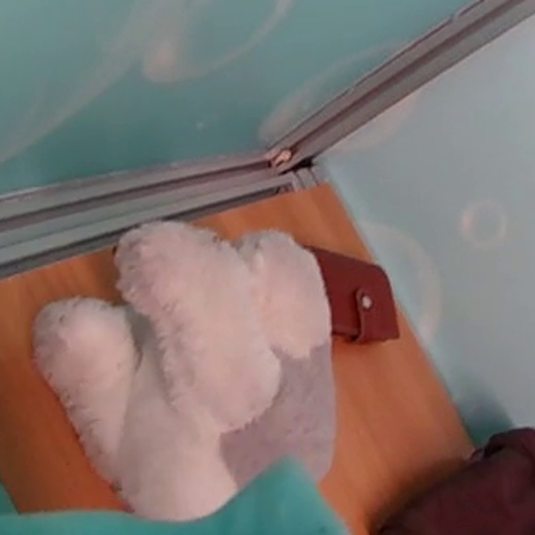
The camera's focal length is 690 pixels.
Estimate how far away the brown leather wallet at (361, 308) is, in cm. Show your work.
True size: about 7.7 cm
Endpoints: (345, 255), (371, 342)
Apparent size = sqrt((371 - 345)^2 + (342 - 255)^2) = 91 px
Depth = focal length * true size / apparent size = 690 * 7.7 / 91 = 58.4 cm
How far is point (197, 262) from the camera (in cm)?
28.3
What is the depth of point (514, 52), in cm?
61.4
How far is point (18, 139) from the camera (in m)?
0.36
